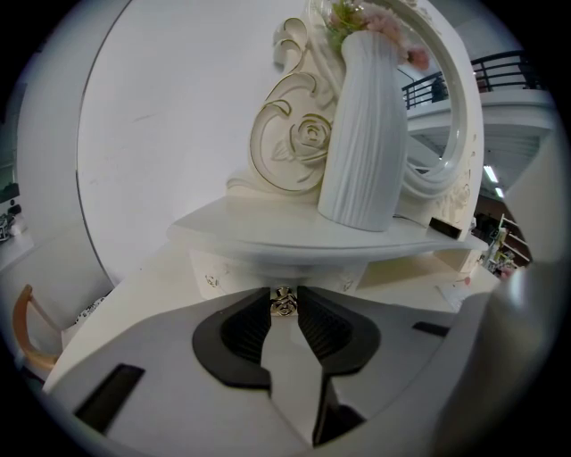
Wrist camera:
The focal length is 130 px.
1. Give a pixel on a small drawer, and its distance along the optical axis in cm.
x=219, y=271, 10.0 cm
